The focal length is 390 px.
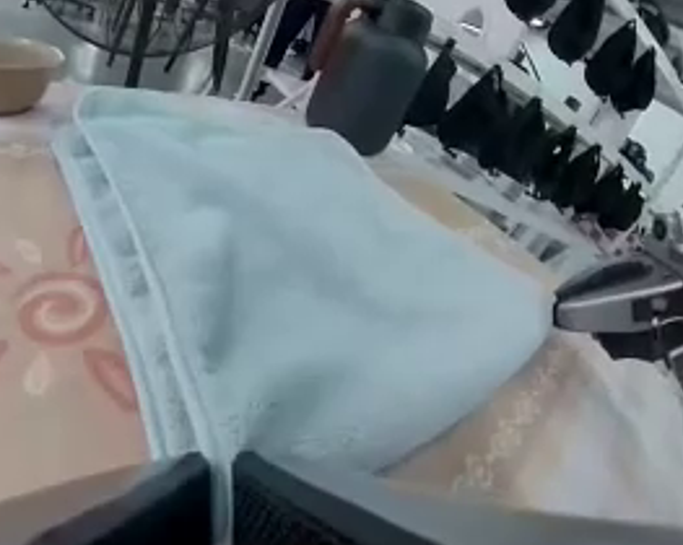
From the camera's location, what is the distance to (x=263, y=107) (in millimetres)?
557

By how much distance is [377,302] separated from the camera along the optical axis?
8.81 inches

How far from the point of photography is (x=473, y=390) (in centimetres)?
22.0

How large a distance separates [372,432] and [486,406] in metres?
0.091

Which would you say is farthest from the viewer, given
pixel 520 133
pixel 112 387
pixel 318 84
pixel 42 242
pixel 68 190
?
pixel 520 133

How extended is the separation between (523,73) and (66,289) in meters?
1.342

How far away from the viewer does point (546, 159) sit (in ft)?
4.557

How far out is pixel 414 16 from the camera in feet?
1.590

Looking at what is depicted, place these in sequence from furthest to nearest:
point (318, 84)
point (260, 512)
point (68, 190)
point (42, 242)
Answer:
point (318, 84)
point (68, 190)
point (42, 242)
point (260, 512)

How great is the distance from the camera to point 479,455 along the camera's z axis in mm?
204

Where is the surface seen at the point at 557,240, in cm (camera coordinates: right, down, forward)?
(93.8, -13.2, 171.5)

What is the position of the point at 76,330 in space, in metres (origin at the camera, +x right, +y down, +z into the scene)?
(-0.109, 0.026, 0.139)

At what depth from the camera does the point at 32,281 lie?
0.467 ft

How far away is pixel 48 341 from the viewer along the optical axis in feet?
0.418

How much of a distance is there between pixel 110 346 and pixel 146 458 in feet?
0.169

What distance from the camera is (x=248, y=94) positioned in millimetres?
1400

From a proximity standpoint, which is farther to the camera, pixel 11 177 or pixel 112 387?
pixel 11 177

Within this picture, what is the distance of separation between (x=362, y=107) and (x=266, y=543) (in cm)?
53.3

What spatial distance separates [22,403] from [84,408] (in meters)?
0.023

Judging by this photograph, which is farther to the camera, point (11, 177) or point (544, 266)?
point (544, 266)

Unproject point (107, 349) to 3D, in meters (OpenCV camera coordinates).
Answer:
(-0.095, 0.034, 0.141)

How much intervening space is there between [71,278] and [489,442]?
23.5 cm

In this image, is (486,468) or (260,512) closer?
(260,512)
